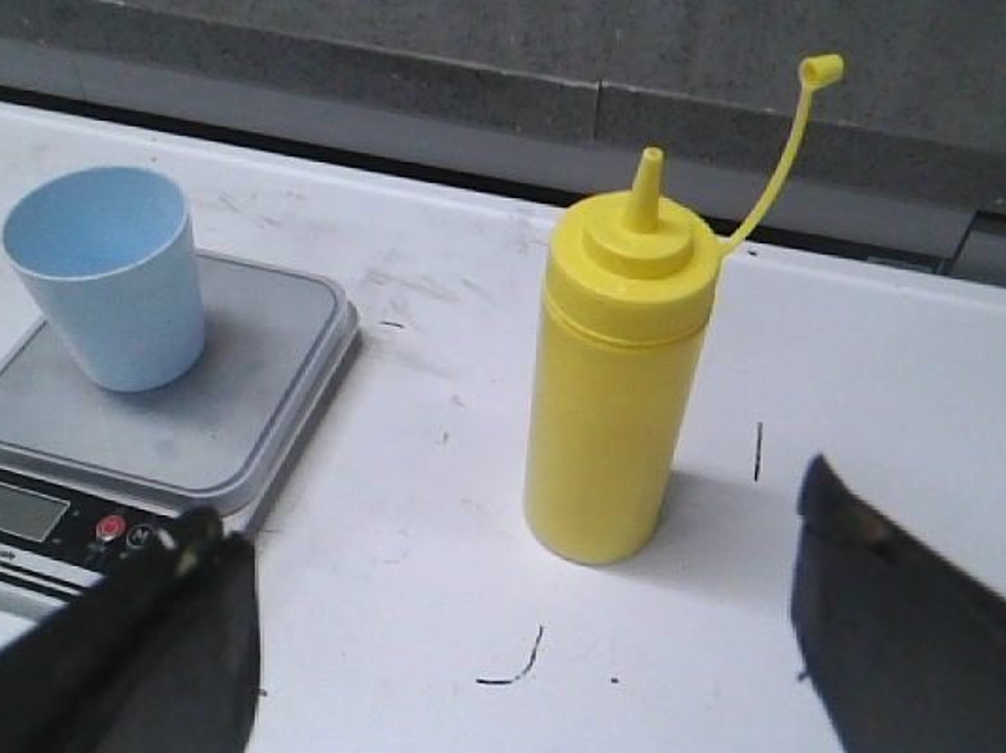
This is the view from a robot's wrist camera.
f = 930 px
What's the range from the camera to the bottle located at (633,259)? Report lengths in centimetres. Roughly 30.8 cm from the viewpoint.
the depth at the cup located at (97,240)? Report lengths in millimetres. Roughly 427 mm from the viewpoint.
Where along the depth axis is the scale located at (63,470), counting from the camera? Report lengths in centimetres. The depth is 41.5 cm.
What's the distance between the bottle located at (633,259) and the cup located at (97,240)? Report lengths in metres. Approximately 0.258 m.
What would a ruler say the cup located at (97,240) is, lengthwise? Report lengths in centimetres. About 9.9 cm, I think.
